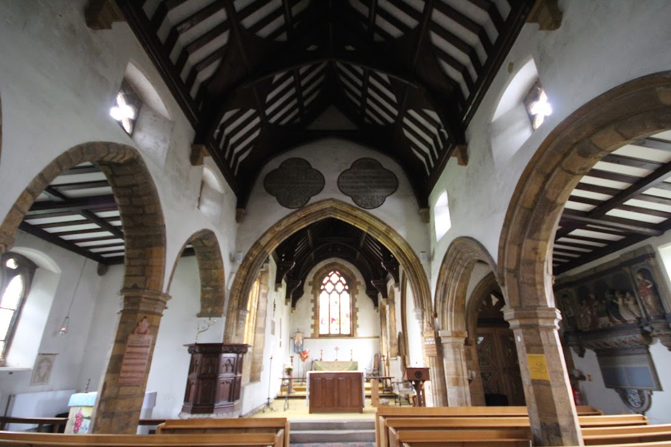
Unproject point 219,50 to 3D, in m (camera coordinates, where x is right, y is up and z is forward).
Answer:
(-1.80, 2.68, 5.50)

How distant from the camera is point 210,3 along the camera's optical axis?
15.7 feet

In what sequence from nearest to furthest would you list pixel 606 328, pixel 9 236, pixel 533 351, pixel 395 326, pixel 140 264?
pixel 9 236
pixel 533 351
pixel 140 264
pixel 606 328
pixel 395 326

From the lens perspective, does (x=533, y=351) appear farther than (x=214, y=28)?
No

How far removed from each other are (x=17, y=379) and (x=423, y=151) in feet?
28.1

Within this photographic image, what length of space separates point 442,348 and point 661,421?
330 cm

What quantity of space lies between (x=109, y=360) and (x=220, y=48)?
4.62 metres

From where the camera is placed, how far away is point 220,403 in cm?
655

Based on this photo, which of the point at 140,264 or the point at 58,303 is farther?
the point at 58,303

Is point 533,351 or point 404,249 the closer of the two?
point 533,351

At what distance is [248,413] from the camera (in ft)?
25.4

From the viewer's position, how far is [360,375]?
25.5ft

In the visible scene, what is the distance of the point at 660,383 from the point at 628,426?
9.66ft

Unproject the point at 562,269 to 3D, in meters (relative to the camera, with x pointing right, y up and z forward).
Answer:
(4.89, -0.98, 7.65)

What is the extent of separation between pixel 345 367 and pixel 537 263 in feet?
22.3

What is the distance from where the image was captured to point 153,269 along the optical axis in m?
4.75

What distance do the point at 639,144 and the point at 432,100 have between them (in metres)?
3.00

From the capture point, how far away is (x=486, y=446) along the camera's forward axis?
2.97m

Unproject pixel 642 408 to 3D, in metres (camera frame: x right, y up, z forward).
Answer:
(4.93, -2.98, 5.70)

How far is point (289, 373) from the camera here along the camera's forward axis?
33.1ft

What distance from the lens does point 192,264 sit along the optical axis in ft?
25.8

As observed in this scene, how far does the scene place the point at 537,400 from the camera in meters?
3.65

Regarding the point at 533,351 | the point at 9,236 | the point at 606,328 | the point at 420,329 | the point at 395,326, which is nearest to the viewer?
the point at 9,236
